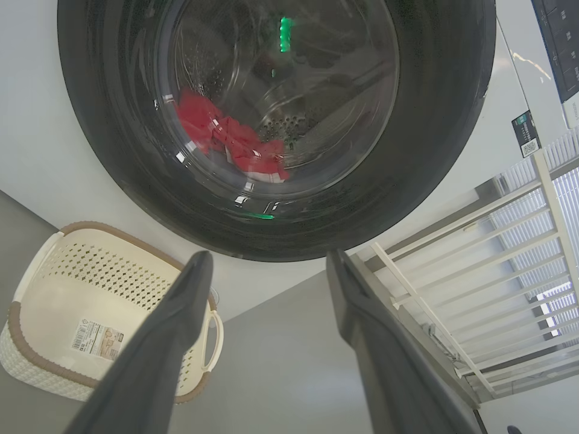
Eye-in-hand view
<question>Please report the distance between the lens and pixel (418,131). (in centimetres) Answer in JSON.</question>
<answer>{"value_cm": 35.3}</answer>
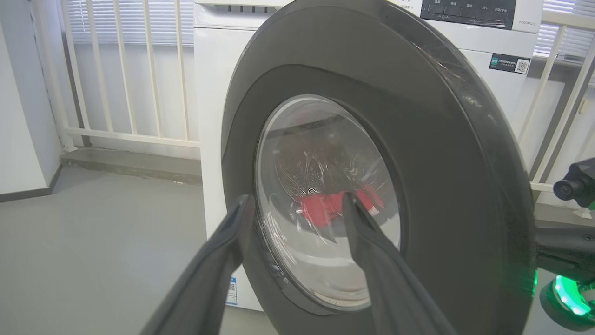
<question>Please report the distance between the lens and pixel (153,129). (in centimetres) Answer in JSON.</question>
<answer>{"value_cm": 130.0}</answer>
